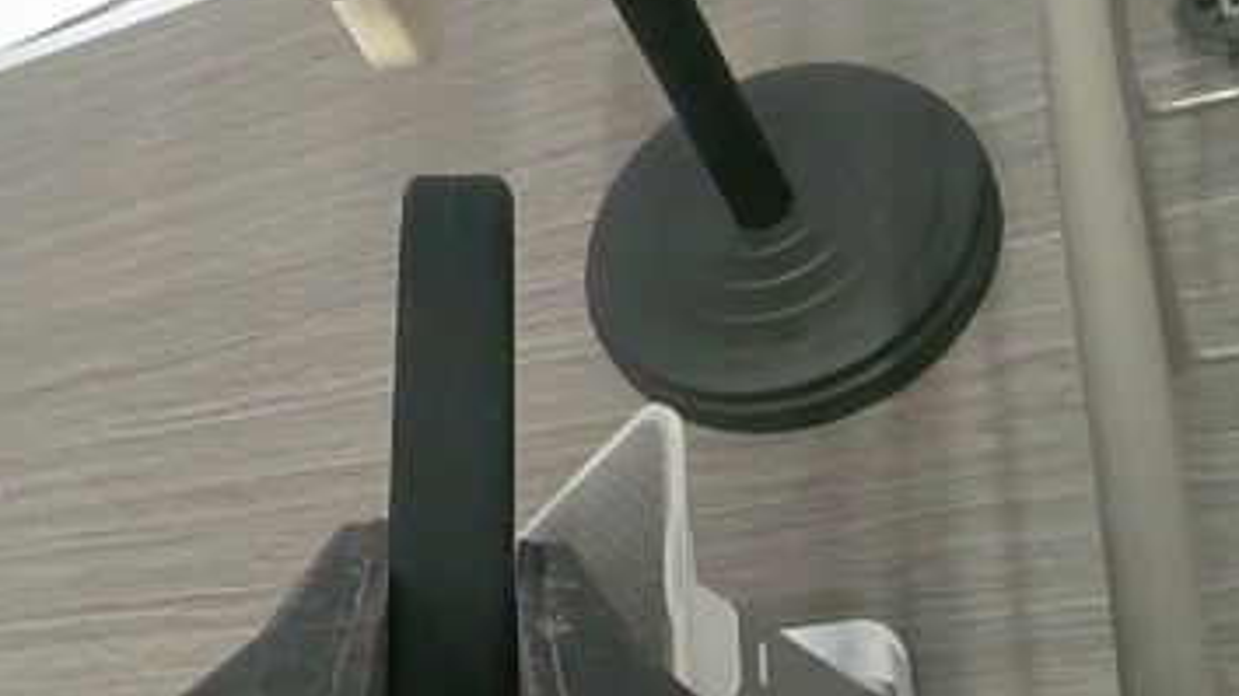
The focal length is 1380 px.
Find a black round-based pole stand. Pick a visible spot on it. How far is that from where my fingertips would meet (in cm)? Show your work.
Where the fingertips would meet: pixel (452, 583), depth ≈ 14.9 cm
Black round-based pole stand: pixel (789, 323), depth ≈ 34.4 cm
Ahead = object depth - fingertip depth = 34.4 - 14.9 = 19.5 cm
Right of the fingertips ≈ 8.1 cm
Down from the fingertips ≈ -4.2 cm
Straight-line distance = √(ahead² + right² + down²) = √(19.5² + 8.1² + (-4.2)²) = 21.5 cm
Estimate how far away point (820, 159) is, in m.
0.360
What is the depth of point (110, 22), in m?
0.617
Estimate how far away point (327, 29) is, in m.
0.525
